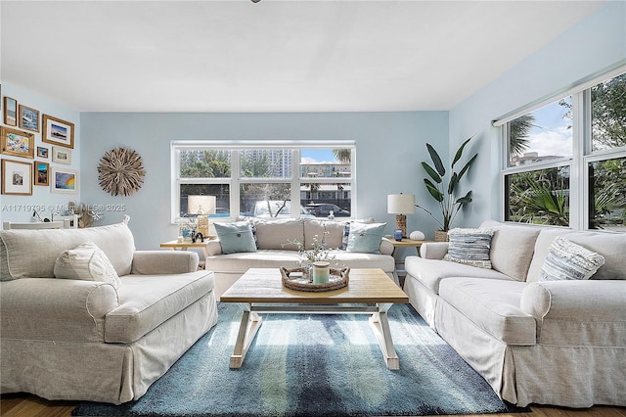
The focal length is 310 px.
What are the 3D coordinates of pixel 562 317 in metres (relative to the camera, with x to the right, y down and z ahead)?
(1.31, 0.57, 1.65)

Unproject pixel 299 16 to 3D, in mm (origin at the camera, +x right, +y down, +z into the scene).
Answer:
(-97, -1410, 2311)

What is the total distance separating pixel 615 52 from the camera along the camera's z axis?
2172 millimetres

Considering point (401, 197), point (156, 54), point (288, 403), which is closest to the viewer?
point (288, 403)

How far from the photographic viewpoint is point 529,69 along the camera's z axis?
9.78 feet

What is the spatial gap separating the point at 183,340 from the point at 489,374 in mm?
1967

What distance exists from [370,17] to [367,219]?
253 centimetres

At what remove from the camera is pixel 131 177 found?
4.66 metres

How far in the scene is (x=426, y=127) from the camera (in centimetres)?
470

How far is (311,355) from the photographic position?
2.22m

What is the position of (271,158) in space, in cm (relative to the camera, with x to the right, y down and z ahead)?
(-64, -78, 488)

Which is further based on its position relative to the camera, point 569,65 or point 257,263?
point 257,263

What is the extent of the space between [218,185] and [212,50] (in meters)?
2.41

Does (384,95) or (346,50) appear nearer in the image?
(346,50)

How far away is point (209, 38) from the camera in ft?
8.58

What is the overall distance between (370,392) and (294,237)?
249cm

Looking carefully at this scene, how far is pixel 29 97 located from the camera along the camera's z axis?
12.6 feet

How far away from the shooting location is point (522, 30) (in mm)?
2525

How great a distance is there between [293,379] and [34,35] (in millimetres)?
3332

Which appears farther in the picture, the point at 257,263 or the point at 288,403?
the point at 257,263

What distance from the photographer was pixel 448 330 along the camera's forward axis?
2.38 m

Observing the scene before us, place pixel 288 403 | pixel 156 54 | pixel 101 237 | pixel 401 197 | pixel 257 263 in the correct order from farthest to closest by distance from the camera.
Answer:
pixel 401 197 → pixel 257 263 → pixel 156 54 → pixel 101 237 → pixel 288 403

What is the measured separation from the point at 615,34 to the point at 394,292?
233 centimetres
